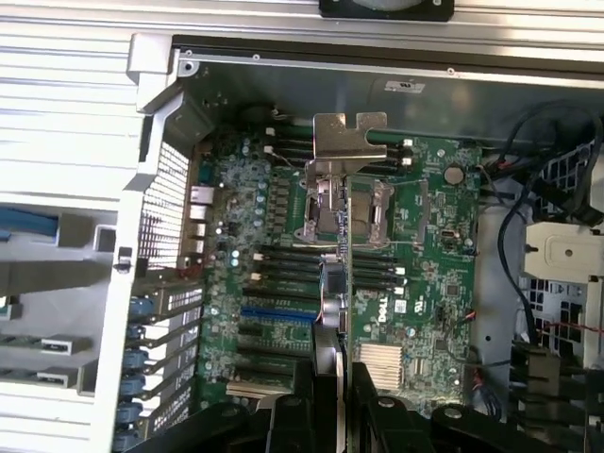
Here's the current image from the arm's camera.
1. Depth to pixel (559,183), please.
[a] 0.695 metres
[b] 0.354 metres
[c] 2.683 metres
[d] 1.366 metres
[b] 0.354 metres
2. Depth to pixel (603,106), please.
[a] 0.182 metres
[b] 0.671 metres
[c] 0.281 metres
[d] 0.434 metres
[c] 0.281 metres
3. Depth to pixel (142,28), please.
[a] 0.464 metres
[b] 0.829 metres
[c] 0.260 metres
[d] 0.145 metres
[a] 0.464 metres
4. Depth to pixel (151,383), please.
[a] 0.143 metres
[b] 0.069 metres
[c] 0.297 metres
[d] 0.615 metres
[c] 0.297 metres
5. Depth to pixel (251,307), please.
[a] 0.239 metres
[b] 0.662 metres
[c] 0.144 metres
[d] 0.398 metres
[d] 0.398 metres
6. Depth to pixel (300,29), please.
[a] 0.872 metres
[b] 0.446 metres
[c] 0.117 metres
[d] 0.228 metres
[b] 0.446 metres
